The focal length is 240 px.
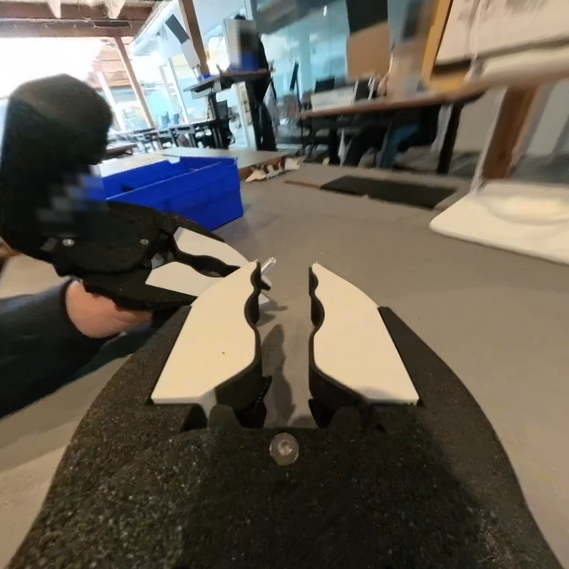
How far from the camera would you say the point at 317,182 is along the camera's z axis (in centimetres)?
58.4

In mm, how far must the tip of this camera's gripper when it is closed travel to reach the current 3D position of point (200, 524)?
116

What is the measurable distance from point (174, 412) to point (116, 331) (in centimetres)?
17.2

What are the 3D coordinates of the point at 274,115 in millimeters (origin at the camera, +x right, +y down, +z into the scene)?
(-130, -2148, 3039)

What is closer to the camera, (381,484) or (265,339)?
(381,484)

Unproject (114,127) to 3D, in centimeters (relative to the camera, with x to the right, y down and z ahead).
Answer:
(-335.9, -309.6, 471.0)

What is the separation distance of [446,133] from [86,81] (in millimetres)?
6983

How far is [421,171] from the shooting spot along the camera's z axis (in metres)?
2.38

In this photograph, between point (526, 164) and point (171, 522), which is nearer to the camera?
point (171, 522)

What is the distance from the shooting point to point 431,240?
0.31 metres

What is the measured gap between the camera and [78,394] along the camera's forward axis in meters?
0.20

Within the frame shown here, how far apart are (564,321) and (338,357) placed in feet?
0.77

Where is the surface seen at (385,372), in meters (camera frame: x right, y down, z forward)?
(0.029, 0.025, 0.068)

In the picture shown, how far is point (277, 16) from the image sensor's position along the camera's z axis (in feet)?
13.74

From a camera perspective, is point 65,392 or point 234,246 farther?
point 234,246

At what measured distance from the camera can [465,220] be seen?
32.9cm

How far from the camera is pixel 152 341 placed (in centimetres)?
7.8

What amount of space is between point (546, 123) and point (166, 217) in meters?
3.83

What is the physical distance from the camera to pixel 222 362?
7.1cm

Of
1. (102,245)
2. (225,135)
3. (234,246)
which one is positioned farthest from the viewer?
(225,135)

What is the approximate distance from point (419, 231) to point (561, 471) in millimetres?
273

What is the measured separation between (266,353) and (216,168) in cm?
32.2

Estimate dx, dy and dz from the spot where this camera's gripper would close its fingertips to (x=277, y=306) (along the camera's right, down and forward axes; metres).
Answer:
(-0.007, 0.033, 0.107)

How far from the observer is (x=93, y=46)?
488.8cm

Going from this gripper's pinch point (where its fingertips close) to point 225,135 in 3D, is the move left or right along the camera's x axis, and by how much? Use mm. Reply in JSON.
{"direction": "left", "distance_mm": 991}

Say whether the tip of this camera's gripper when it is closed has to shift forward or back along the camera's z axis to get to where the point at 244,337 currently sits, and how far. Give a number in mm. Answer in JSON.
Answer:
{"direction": "back", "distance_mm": 64}

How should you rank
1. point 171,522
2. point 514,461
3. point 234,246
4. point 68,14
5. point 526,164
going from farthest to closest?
1. point 68,14
2. point 526,164
3. point 234,246
4. point 514,461
5. point 171,522
